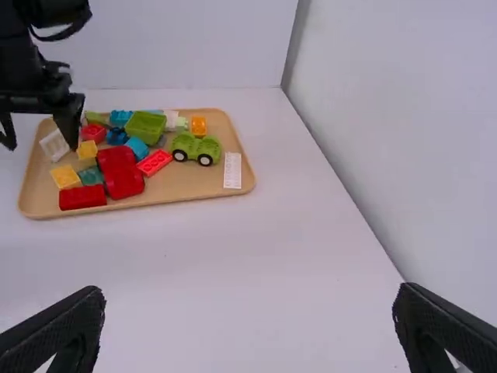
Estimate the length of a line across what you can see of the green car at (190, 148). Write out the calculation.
Real size ≈ 9.2 cm
Edges: (172, 145), (221, 153)
Size in the image = √((221 − 172)² + (153 − 145)²) = 50 px
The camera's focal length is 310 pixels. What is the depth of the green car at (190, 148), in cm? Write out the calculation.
Depth = focal length × real size / size in the image = 310 × 9.2 / 50 = 57.0 cm
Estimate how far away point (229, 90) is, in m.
0.801
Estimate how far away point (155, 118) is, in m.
0.598
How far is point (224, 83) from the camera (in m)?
0.800
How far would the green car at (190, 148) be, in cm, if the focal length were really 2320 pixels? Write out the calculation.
Depth = focal length × real size / size in the image = 2320 × 9.2 / 50 = 426.9 cm
